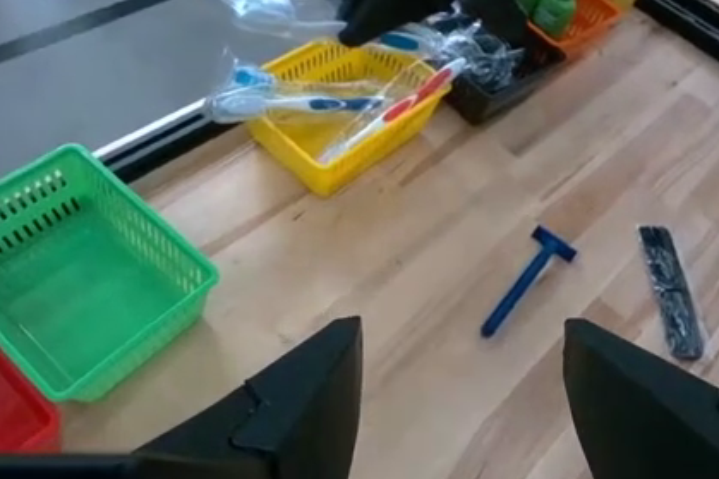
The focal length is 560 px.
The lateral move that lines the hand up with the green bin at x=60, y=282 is twenty-five centimetres left.
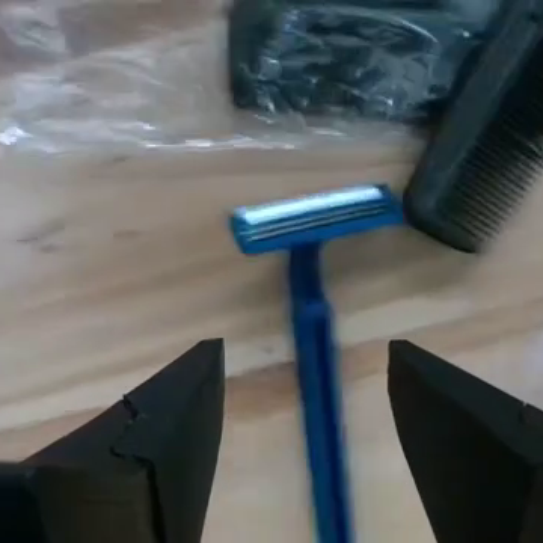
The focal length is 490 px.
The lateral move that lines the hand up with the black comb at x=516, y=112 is five centimetres right.
